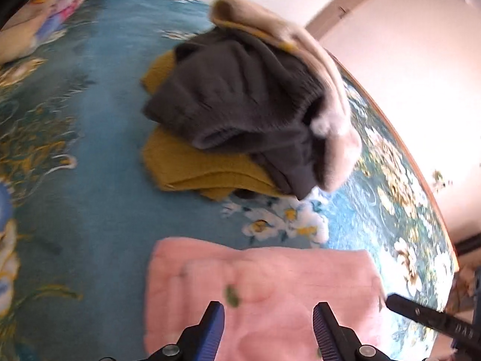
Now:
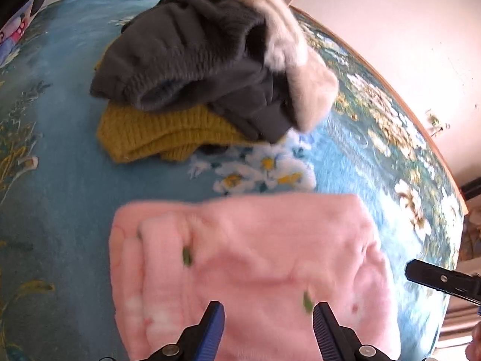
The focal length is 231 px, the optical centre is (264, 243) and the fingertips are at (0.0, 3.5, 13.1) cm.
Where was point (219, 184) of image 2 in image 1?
[248, 228]
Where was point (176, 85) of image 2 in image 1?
[232, 132]
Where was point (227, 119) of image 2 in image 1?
[265, 169]
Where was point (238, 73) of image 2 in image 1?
[287, 131]
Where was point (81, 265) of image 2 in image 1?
[113, 281]
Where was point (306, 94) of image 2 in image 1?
[338, 159]
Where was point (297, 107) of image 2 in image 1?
[328, 169]
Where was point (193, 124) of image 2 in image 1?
[235, 169]
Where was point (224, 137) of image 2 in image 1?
[260, 186]
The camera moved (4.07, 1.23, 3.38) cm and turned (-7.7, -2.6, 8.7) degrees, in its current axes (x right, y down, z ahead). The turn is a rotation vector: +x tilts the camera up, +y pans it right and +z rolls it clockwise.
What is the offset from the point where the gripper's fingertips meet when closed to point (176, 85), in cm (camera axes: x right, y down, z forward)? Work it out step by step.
Match in image 1: (232, 132)
Lens distortion: too large to triangulate
Estimated depth ≈ 14.9 cm
Right of the camera ≈ -7.4 cm
Down from the camera ≈ -13.2 cm
From the fingertips = (right, down, depth) − fingertips = (-7.4, -13.2, 14.9) − (0.0, 3.5, 13.1) = (-7.4, -16.7, 1.8) cm
Would the fingertips close on that exact spot? no
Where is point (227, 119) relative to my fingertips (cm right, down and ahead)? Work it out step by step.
Match in image 1: (265, 169)
Lens distortion: too large to triangulate
Estimated depth ≈ 22.1 cm
Right of the camera ≈ -4.1 cm
Down from the camera ≈ -13.4 cm
From the fingertips = (right, down, depth) − fingertips = (-4.1, -13.4, 22.1) − (0.0, 3.5, 13.1) = (-4.1, -16.9, 9.0) cm
Would the fingertips close on that exact spot? no
